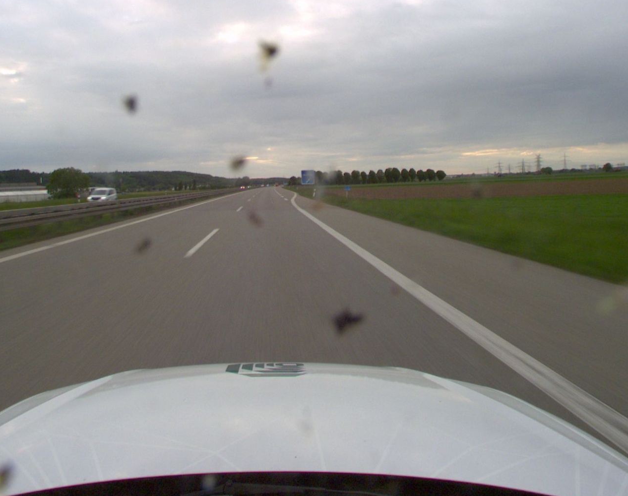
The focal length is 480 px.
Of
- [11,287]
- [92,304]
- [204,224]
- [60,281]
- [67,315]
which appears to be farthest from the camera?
[204,224]

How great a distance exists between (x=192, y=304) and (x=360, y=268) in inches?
143

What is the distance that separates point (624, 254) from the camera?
8739mm

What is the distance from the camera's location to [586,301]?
6508 mm

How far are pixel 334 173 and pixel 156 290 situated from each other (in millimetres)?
33855

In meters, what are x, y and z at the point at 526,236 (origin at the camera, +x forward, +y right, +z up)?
(10.89, 4.47, 0.30)

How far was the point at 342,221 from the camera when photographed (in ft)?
63.7

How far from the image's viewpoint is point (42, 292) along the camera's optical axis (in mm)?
6633

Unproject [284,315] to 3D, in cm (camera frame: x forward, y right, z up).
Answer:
(574, -38, -76)

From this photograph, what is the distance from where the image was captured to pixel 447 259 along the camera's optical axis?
982 cm

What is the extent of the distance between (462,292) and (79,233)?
12393 millimetres

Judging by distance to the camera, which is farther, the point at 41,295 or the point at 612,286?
the point at 612,286

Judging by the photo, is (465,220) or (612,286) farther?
(465,220)

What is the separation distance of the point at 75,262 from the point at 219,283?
3973 mm

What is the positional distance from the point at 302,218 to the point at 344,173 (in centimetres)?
1928

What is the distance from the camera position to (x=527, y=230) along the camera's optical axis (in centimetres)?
1079

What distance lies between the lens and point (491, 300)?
6.53m

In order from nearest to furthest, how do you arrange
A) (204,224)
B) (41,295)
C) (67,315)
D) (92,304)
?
1. (67,315)
2. (92,304)
3. (41,295)
4. (204,224)

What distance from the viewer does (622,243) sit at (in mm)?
9842

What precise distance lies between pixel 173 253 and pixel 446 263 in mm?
5688

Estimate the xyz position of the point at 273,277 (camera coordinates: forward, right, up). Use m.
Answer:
(7.86, -0.70, -0.46)

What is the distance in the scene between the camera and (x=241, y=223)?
61.1ft

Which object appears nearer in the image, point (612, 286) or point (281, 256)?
point (612, 286)
